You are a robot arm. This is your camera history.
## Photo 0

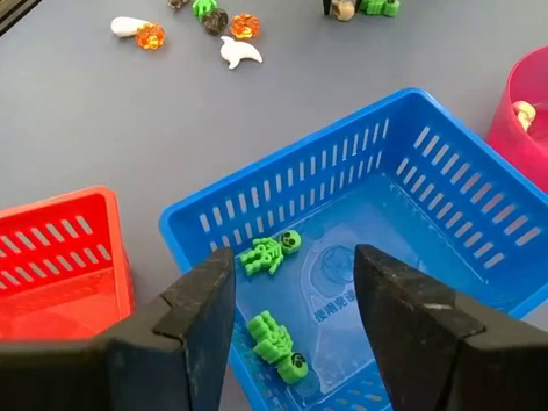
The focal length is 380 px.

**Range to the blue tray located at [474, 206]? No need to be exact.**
20 cm

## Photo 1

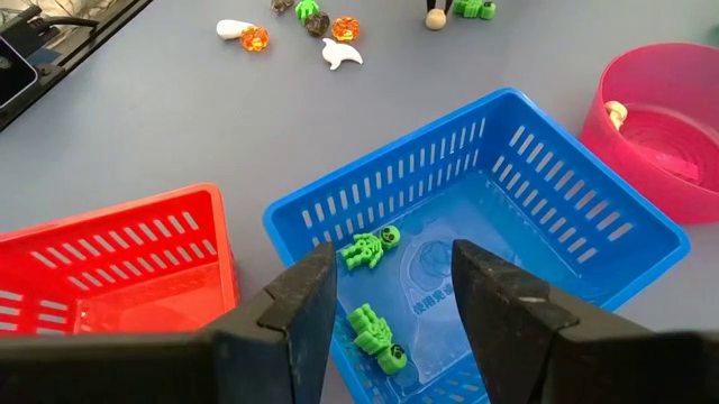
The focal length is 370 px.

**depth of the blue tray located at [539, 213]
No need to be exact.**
21 cm

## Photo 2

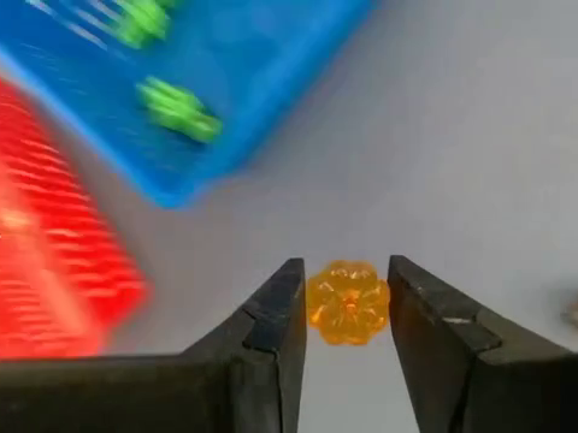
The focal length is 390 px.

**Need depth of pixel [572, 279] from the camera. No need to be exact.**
15 cm

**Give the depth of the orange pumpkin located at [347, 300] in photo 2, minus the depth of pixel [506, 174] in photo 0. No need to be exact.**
-8 cm

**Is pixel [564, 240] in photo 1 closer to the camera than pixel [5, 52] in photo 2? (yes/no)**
No

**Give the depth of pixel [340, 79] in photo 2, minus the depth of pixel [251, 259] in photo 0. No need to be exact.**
-3 cm

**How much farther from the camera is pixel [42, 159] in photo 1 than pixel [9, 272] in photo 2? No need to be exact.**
5 cm

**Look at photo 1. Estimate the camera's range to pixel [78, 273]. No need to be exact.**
19 cm

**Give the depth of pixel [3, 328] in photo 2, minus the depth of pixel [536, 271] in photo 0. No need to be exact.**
3 cm

